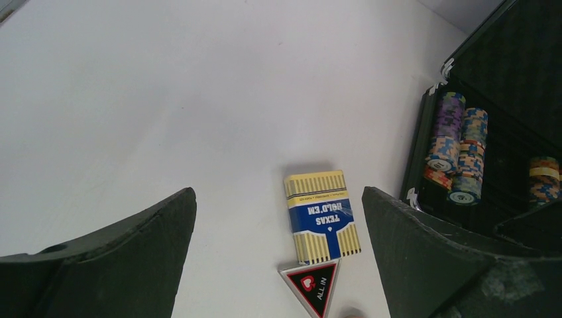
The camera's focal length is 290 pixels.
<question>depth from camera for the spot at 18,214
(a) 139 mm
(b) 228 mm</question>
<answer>(b) 228 mm</answer>
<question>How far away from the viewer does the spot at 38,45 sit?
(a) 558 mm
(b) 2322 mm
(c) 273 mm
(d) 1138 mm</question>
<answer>(c) 273 mm</answer>
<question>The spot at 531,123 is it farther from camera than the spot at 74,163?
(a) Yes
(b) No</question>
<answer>(a) Yes</answer>
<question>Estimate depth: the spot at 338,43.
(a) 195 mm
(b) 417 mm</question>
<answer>(b) 417 mm</answer>
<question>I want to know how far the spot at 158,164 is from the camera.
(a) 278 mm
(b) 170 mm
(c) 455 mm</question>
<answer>(a) 278 mm</answer>
